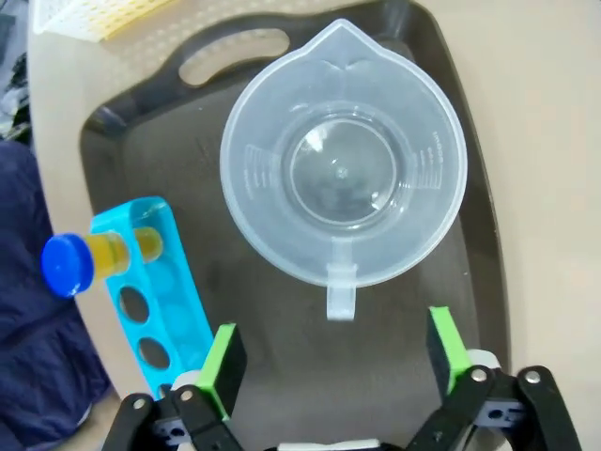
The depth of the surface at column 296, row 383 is 0.267 meters.
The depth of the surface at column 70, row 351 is 0.314 meters.
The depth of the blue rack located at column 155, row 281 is 0.216 meters.
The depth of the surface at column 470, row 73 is 0.217 meters.
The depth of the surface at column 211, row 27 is 0.195 meters.
